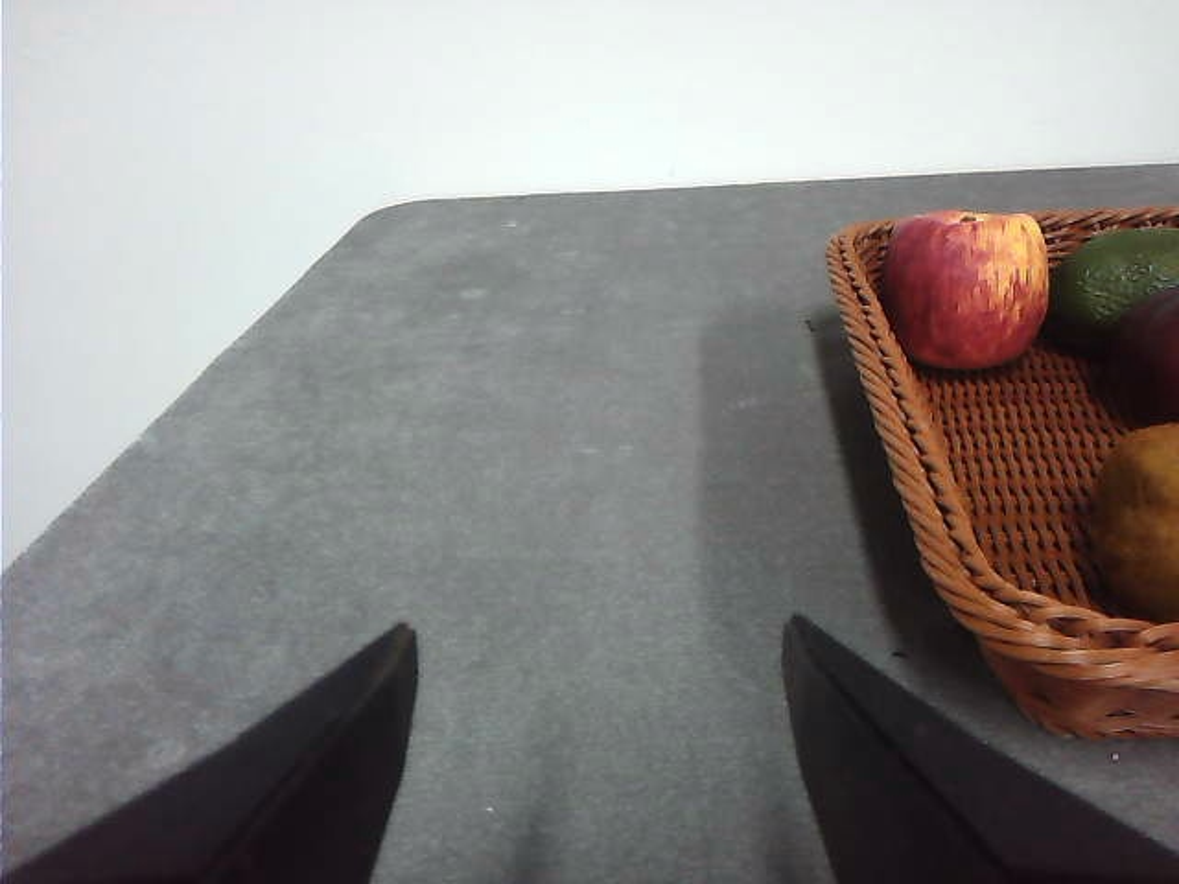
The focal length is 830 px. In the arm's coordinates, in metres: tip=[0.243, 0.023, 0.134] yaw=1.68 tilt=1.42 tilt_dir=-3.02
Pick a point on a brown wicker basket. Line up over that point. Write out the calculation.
Brown wicker basket: at (997, 452)
Spot straight below the gripper: below the image
Gap right in the image ≈ 0.147 m
Gap up in the image ≈ 0.198 m
Image right, in the arm's axes = (cos(yaw), sin(yaw)) = (cos(1.68), sin(1.68)) = (-0.109, 0.994)
Image up, in the arm's axes = (-sin(yaw), cos(yaw)) = (-0.994, -0.109)
Move = gap right × image right + gap up × image up = 0.147 × (-0.109, 0.994) + 0.198 × (-0.994, -0.109) = (-0.213, 0.125) m
New position = tip + move = (0.243, 0.023) + (-0.213, 0.125) = (0.030, 0.148) m
Length of the move = √((-0.213)² + 0.125²) = 0.247 m
Already lined up (within 0.02 m)? 0.247 ≥ 0.02, so no
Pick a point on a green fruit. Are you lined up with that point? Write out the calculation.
Green fruit: at (1119, 267)
Spot straight below the gripper: below the image
Gap right in the image ≈ 0.218 m
Gap up in the image ≈ 0.263 m
Image right, in the arm's axes = (cos(yaw), sin(yaw)) = (cos(1.68), sin(1.68)) = (-0.109, 0.994)
Image up, in the arm's axes = (-sin(yaw), cos(yaw)) = (-0.994, -0.109)
Move = gap right × image right + gap up × image up = 0.218 × (-0.109, 0.994) + 0.263 × (-0.994, -0.109) = (-0.285, 0.188) m
New position = tip + move = (0.243, 0.023) + (-0.285, 0.188) = (-0.042, 0.211) m
Length of the move = √((-0.285)² + 0.188²) = 0.341 m
Lined up (within 0.02 m)? 0.341 ≥ 0.02, so no
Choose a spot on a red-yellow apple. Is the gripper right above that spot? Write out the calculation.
Red-yellow apple: at (964, 299)
Spot straight below the gripper: below the image
Gap right in the image ≈ 0.147 m
Gap up in the image ≈ 0.247 m
Image right, in the arm's axes = (cos(yaw), sin(yaw)) = (cos(1.68), sin(1.68)) = (-0.109, 0.994)
Image up, in the arm's axes = (-sin(yaw), cos(yaw)) = (-0.994, -0.109)
Move = gap right × image right + gap up × image up = 0.147 × (-0.109, 0.994) + 0.247 × (-0.994, -0.109) = (-0.262, 0.119) m
New position = tip + move = (0.243, 0.023) + (-0.262, 0.119) = (-0.019, 0.142) m
Length of the move = √((-0.262)² + 0.119²) = 0.288 m
Lined up (within 0.02 m)? 0.288 ≥ 0.02, so no
